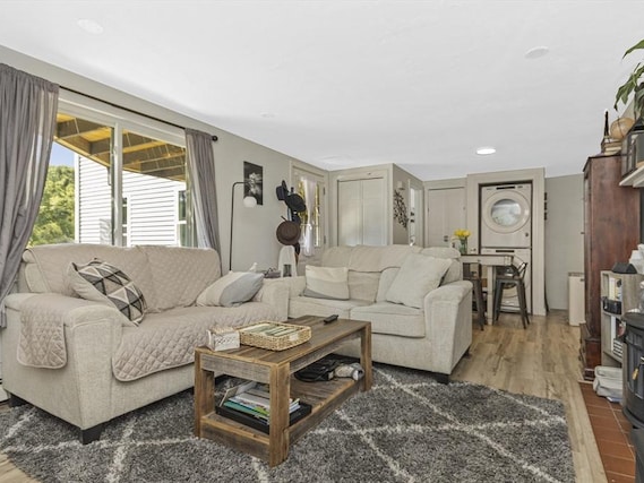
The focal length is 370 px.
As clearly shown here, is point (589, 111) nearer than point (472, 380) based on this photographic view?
No

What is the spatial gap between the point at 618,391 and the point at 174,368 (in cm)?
270

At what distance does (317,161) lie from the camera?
5.25 meters

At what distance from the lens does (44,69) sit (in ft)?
8.23

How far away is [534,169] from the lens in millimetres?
5467

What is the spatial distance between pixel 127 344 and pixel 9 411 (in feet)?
3.18

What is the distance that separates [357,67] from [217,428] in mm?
2316

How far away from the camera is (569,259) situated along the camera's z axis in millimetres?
5768

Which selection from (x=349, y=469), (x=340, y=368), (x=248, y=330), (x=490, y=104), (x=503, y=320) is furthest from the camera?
(x=503, y=320)

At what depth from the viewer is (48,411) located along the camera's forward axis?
198 cm

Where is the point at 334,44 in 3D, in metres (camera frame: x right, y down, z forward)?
(0.07, -1.18, 2.23)

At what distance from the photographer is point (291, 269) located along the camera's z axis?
443 cm

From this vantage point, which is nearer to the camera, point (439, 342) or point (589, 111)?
point (439, 342)

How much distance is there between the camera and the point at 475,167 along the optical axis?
18.3 feet

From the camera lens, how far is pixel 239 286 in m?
2.85

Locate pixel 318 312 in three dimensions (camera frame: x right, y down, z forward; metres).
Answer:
(-0.03, 0.62, 3.23)

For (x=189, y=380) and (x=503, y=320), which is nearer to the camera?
(x=189, y=380)

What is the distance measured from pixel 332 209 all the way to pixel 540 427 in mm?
4274

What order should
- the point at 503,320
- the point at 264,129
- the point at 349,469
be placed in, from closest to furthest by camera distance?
the point at 349,469 → the point at 264,129 → the point at 503,320

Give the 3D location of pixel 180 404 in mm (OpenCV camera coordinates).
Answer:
(-854, 983, 2256)

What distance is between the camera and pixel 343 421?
2.02m

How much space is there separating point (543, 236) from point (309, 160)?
3.70 meters

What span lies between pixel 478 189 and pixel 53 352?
579 centimetres
